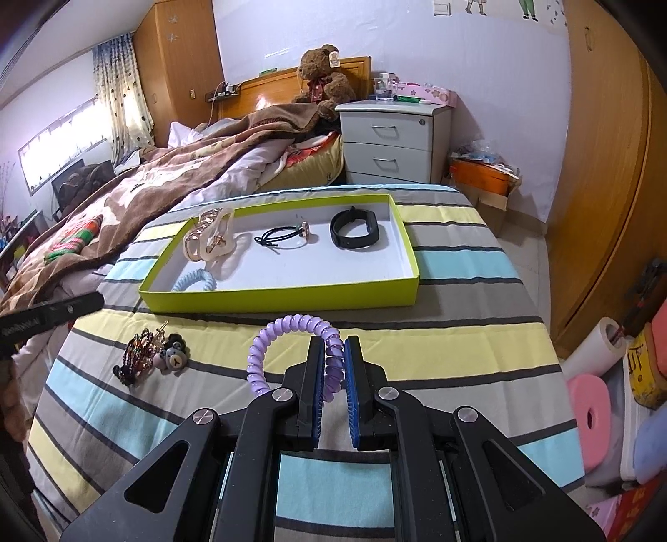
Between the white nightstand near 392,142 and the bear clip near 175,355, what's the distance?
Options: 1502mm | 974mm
974mm
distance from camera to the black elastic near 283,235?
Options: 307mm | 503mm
307mm
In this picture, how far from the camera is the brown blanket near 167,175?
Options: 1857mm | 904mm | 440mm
904mm
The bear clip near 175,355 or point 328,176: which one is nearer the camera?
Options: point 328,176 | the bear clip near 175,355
the bear clip near 175,355
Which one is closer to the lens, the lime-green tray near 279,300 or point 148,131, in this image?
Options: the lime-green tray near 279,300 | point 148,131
the lime-green tray near 279,300
